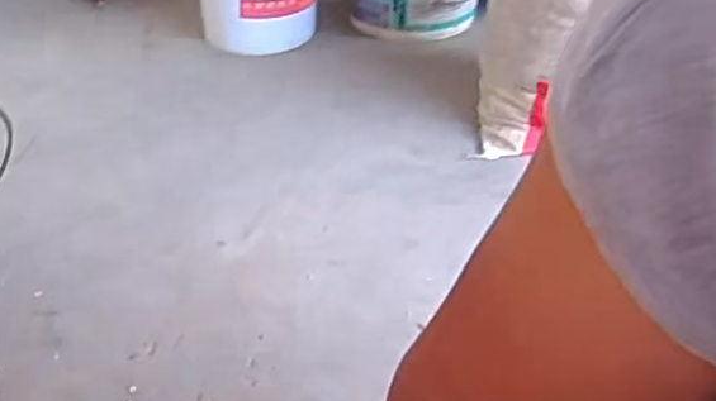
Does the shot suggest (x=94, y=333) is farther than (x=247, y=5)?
No

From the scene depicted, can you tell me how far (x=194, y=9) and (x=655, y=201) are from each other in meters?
1.802

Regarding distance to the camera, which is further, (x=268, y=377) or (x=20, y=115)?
(x=20, y=115)

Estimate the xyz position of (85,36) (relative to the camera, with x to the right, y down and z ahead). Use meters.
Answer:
(-0.625, -0.380, 1.686)

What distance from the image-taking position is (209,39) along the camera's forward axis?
173.7 cm

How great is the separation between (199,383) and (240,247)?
0.261 m

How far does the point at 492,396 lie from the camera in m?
0.309

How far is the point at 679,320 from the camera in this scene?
255mm

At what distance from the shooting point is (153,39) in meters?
1.732

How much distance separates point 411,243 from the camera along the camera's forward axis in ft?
3.746

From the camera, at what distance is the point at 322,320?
1.025 meters

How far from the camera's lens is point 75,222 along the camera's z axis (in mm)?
1153

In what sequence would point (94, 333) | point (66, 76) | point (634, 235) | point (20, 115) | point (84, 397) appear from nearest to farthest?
point (634, 235) → point (84, 397) → point (94, 333) → point (20, 115) → point (66, 76)

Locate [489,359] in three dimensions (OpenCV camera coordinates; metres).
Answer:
(0.047, 0.060, 0.312)

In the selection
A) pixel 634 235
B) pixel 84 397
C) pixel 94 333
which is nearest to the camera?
pixel 634 235

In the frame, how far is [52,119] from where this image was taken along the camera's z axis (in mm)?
1355

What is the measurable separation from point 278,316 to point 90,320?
0.257 meters

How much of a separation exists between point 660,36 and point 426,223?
96.8 cm

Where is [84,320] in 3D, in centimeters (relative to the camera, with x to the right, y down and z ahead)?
(-37.5, 16.6, 101.2)

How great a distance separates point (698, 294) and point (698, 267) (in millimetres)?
10

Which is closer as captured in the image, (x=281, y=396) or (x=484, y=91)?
(x=281, y=396)

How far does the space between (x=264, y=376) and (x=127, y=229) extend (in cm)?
36.1

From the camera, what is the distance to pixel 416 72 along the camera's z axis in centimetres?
159.2
